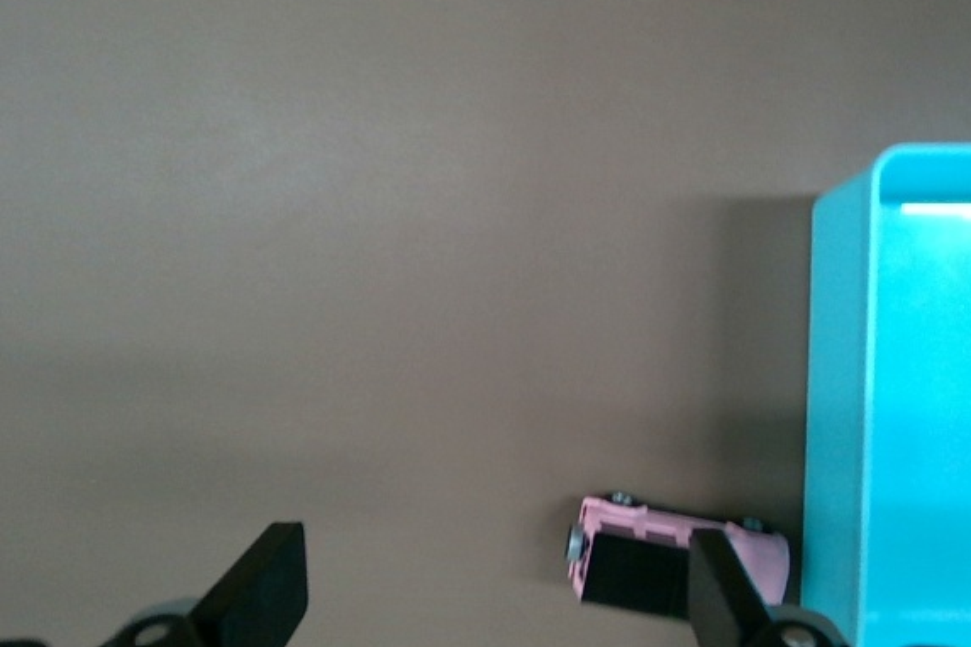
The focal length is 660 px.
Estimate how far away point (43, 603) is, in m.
0.414
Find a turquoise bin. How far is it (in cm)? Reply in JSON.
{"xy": [946, 410], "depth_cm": 38.7}
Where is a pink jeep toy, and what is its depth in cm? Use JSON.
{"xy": [627, 554], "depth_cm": 34.8}
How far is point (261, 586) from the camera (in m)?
0.127
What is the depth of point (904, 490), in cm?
39.0
